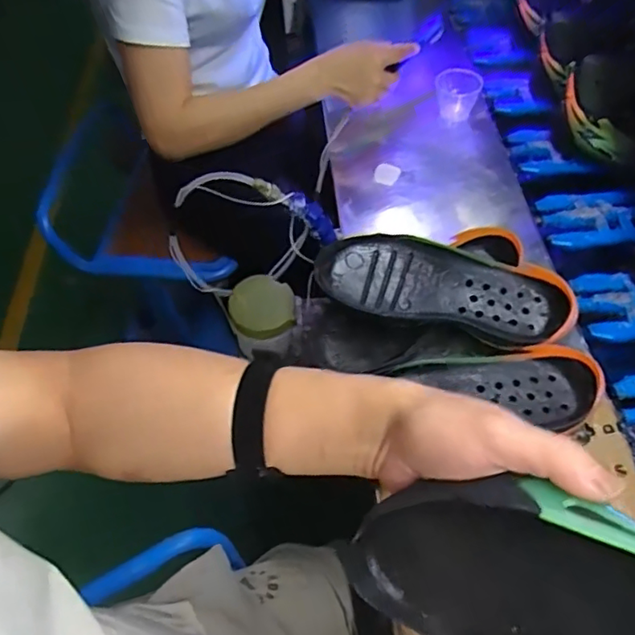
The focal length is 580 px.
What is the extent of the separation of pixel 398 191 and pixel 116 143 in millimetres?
918

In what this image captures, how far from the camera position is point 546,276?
0.553 metres

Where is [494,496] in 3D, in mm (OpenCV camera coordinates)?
(86, 87, 281)

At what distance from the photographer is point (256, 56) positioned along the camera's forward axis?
934 millimetres

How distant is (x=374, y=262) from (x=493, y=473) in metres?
0.352

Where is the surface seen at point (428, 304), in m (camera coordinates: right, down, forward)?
(0.113, -0.014, 0.592)

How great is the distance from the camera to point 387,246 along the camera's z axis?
615 millimetres

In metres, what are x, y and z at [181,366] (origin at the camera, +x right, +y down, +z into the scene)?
(-0.089, 0.032, 0.376)

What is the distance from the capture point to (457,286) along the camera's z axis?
596mm

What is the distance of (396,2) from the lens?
114.9cm

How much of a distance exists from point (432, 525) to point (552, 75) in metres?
0.822

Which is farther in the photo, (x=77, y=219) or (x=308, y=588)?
(x=77, y=219)

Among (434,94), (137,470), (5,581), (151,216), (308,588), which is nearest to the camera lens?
(5,581)

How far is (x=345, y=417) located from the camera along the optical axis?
0.340m

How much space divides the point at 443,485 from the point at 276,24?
4.033 feet

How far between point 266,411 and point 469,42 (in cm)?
92.0

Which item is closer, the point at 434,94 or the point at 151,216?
the point at 434,94

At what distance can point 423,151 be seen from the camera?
0.823 metres

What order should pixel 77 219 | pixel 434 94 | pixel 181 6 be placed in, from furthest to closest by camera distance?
1. pixel 77 219
2. pixel 434 94
3. pixel 181 6

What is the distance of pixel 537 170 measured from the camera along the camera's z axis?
83.2cm

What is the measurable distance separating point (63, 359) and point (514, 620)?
313mm

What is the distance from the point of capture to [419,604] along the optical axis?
0.322 m

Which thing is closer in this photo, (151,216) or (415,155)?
(415,155)
